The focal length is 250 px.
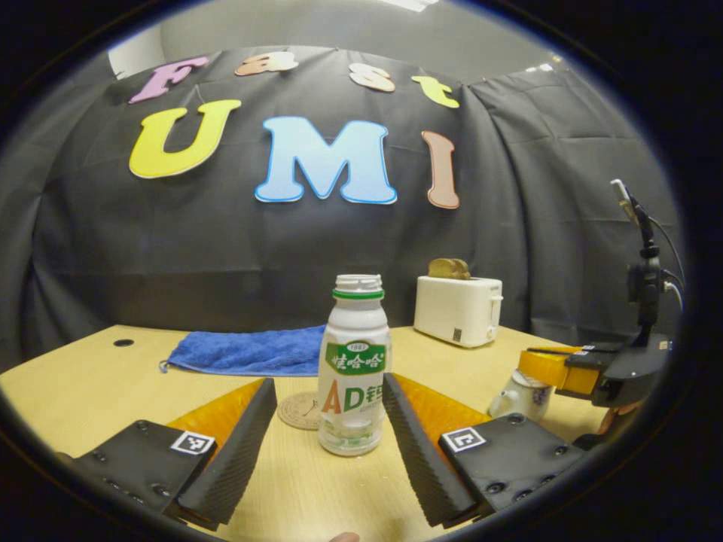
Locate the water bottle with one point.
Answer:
(355,369)

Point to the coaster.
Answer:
(300,409)

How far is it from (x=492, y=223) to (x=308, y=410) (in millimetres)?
846

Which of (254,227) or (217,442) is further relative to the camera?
(254,227)

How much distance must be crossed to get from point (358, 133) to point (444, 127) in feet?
1.239

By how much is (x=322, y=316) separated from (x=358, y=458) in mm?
440

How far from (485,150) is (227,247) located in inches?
39.33

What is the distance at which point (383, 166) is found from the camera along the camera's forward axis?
615mm

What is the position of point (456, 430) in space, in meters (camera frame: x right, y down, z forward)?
(0.040, 0.069, 0.068)

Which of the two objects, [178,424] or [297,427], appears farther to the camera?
[297,427]

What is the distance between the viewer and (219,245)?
508 mm

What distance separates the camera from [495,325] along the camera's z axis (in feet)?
1.657

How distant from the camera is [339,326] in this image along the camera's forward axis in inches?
6.30

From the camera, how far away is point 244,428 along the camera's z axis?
73mm

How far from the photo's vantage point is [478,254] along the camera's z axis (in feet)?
2.549

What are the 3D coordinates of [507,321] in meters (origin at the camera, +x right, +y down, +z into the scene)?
(0.539, 0.201, 0.748)

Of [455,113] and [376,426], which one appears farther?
[455,113]

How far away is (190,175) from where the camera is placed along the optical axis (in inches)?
18.41

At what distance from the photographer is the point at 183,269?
48.8cm
